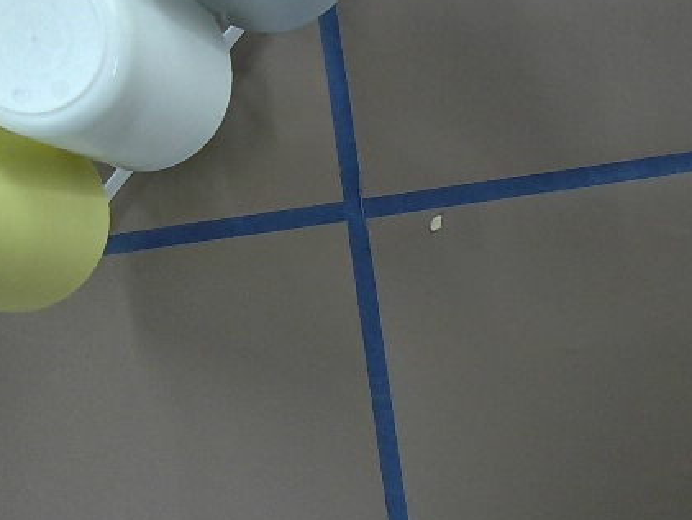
[INFO] closest between point <184, 35> and point <551, 442>: point <184, 35>
[INFO] distance from camera to point <500, 433> (cm): 36.7
[INFO] depth of point <343, 366> (cm): 37.7
[INFO] depth reading for point <396, 301> (cm): 37.3
[INFO] dist point <574, 337> to point <396, 301> (cm): 8.8
